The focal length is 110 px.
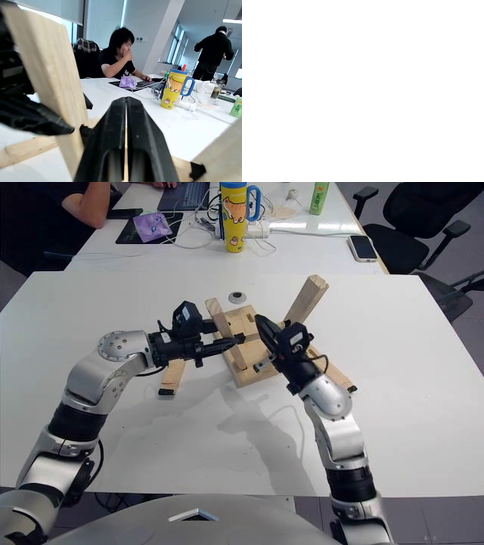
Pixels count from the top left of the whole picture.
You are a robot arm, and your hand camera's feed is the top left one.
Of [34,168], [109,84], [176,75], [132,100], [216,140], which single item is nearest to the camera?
[132,100]

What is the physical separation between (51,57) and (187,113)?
559mm

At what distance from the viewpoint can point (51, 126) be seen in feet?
0.33

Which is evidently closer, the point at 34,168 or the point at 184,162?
the point at 184,162

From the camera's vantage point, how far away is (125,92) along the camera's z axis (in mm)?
635

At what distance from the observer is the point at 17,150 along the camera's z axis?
0.686 ft

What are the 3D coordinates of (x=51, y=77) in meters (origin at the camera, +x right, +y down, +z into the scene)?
(-0.057, -0.015, 0.092)

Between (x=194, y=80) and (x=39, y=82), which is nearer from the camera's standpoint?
(x=39, y=82)

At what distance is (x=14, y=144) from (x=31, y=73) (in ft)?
0.71

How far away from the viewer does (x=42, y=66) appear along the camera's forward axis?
8.7 cm

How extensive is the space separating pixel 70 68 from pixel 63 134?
0.207 feet

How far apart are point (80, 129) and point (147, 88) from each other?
0.74m

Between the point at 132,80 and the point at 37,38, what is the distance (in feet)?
2.33

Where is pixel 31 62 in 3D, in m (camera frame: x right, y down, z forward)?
(-0.070, -0.025, 0.088)

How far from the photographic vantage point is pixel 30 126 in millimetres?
101

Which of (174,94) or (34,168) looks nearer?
(34,168)

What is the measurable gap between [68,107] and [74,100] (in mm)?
12

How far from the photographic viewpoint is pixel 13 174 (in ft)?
0.58

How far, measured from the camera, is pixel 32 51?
0.273 ft

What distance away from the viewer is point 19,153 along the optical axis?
0.20 m

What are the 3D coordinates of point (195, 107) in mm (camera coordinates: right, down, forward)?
(371, 55, 586)

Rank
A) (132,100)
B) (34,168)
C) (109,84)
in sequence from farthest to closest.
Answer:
(109,84) > (34,168) > (132,100)

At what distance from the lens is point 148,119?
0.228 feet
